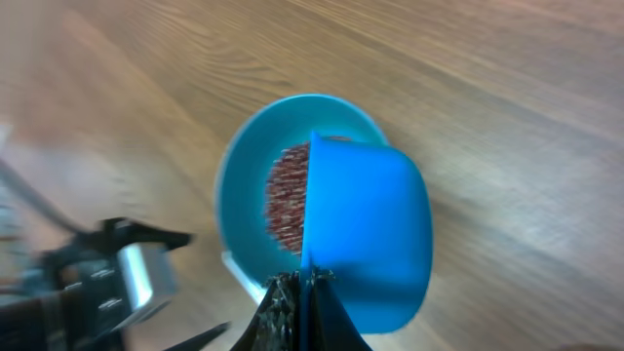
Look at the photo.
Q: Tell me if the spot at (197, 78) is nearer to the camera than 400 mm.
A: no
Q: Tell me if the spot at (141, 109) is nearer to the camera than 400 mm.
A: no
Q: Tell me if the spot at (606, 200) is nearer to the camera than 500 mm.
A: yes
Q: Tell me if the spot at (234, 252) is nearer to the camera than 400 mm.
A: yes
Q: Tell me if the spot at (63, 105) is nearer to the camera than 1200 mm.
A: yes
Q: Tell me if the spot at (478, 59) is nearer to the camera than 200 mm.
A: no
